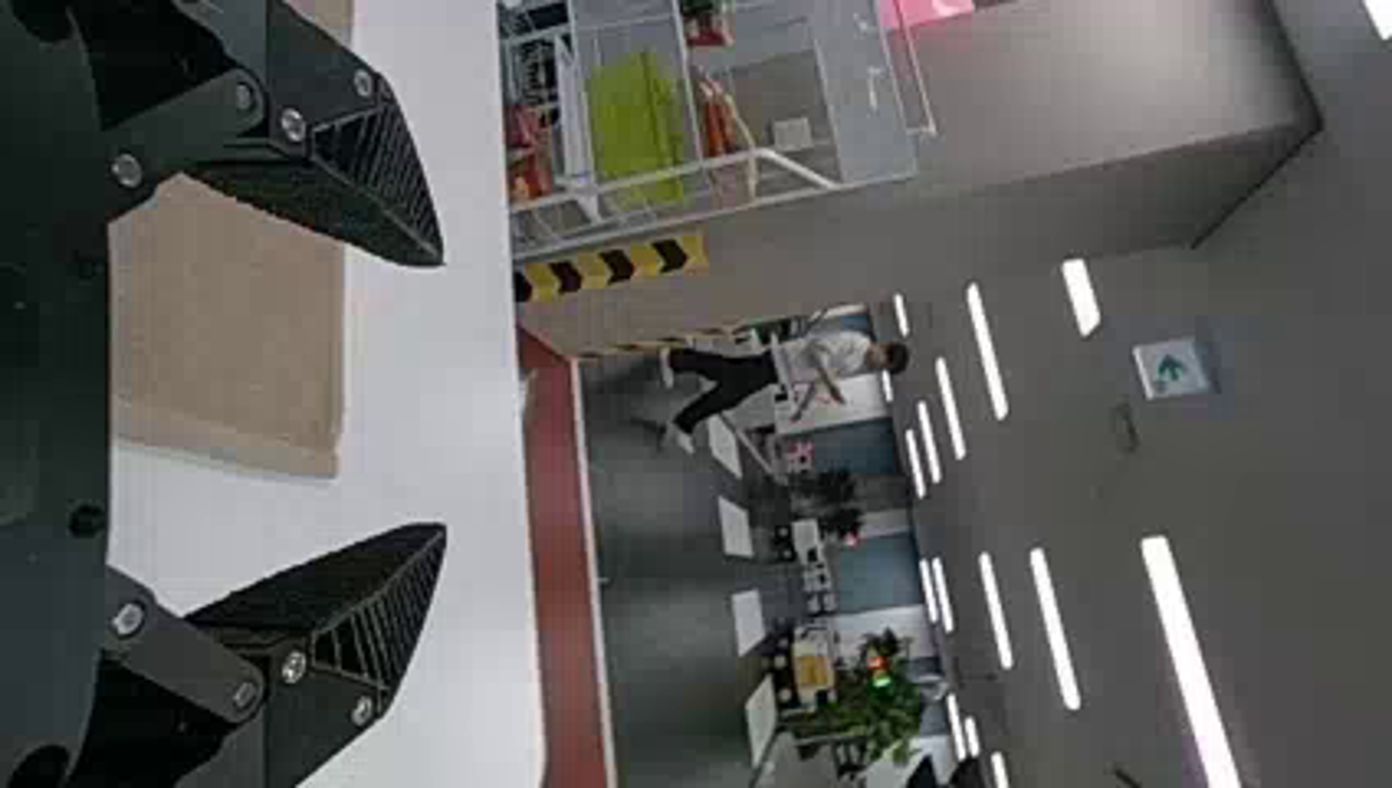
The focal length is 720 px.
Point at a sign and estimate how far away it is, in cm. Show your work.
Position in the image: (1173, 369)
Edge pixels: (1141, 375), (1199, 364)
Apparent size = √((1199 - 1141)² + (375 - 364)²) = 59 px
Real size ≈ 23.0 cm
Depth = focal length · real size / apparent size = 720 · 23.0 / 59 = 280.7 cm
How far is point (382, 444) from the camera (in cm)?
48.8
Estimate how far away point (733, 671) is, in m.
6.051
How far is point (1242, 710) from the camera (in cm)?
318.0
